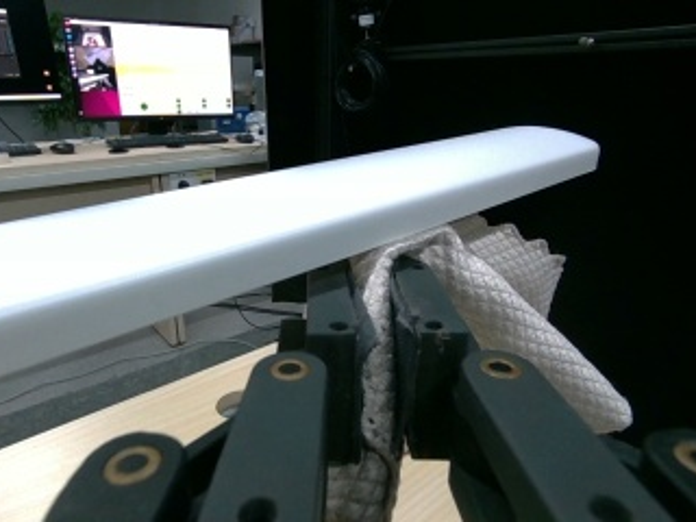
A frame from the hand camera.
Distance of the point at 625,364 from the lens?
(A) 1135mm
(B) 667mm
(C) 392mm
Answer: A
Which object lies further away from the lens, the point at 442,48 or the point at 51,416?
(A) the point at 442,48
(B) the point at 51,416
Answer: B
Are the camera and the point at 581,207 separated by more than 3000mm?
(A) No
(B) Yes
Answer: A
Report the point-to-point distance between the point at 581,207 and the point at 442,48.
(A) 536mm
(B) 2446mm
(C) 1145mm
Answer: A
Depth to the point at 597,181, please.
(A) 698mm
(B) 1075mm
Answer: B
